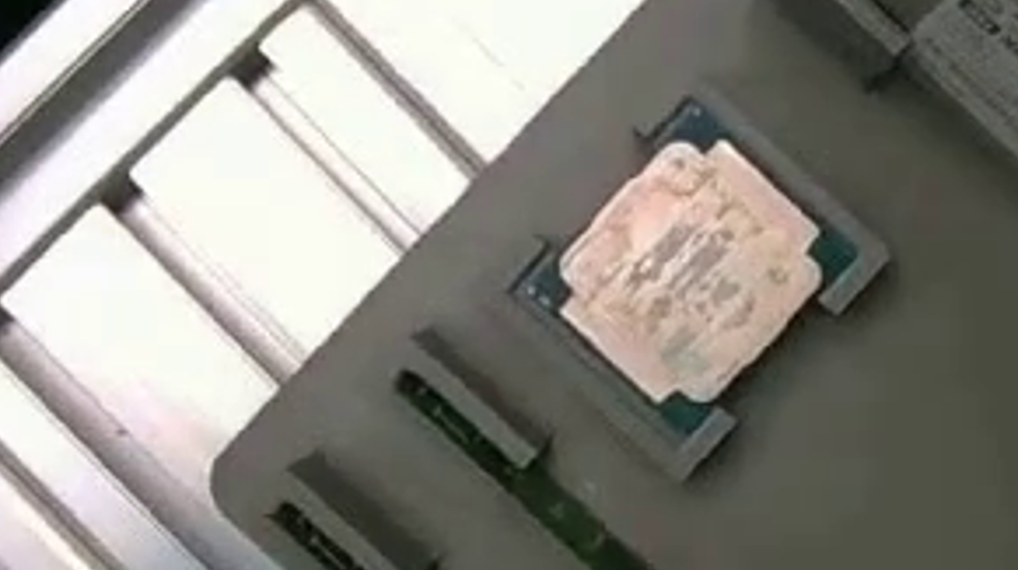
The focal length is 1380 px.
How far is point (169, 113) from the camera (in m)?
0.30
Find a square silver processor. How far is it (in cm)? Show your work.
Location: (690, 271)
Edge pixels: (608, 363), (770, 184)
Size in pixels = √((770 - 608)² + (363 - 184)²) = 241 px
Physical size ≈ 4.9 cm
Distance = focal length · physical size / size in pixels = 1380 · 4.9 / 241 = 28.1 cm
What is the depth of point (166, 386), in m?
0.30
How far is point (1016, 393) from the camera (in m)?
0.30
